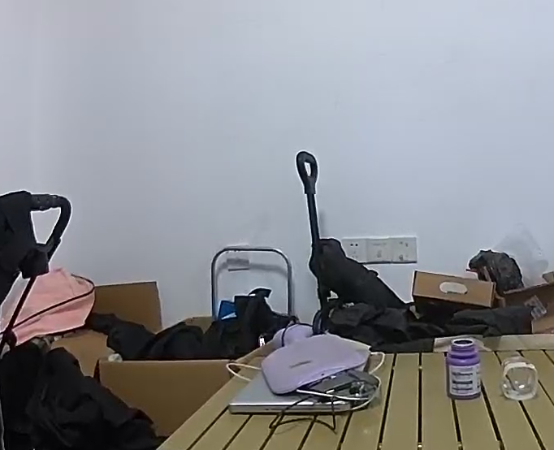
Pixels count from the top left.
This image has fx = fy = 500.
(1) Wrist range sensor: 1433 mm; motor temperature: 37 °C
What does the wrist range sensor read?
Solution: 1433 mm
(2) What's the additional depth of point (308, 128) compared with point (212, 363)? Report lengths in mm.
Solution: ~596 mm
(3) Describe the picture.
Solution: A slatted table holds a laptop, a purple pouch, cables and a small jar, with cardboard boxes, black fabric items and a metal-framed handle against a plain white wall behind it.
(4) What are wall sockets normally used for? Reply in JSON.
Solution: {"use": "supplying electricity to plugged-in devices"}
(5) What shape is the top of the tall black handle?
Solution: A rounded loop
